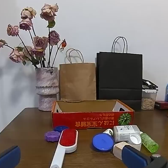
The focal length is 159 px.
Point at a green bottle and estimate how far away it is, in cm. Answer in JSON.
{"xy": [149, 142], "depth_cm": 42.8}
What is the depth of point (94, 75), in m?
0.87
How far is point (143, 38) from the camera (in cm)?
86.9
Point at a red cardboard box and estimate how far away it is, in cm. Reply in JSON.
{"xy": [94, 119], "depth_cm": 60.2}
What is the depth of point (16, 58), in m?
0.70
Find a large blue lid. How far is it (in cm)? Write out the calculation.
Location: (102, 142)
Edge pixels: (91, 141), (114, 143)
Size in the image = √((114 - 91)² + (143 - 141)²) = 23 px
Actual size ≈ 6.7 cm
Distance = focal length × actual size / size in the image = 159 × 6.7 / 23 = 46.3 cm
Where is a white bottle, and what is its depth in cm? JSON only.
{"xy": [125, 132], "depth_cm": 48.1}
